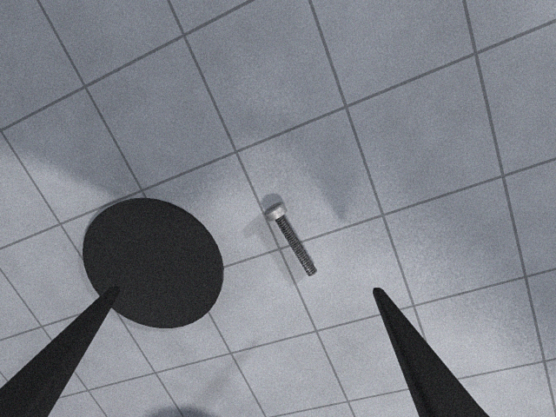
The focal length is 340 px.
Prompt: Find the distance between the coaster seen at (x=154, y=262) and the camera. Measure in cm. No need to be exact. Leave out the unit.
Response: 20

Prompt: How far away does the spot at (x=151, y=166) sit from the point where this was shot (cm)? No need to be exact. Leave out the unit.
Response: 18

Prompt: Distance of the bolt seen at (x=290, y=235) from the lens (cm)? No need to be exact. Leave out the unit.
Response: 18

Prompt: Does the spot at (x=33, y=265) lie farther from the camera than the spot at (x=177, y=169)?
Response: yes

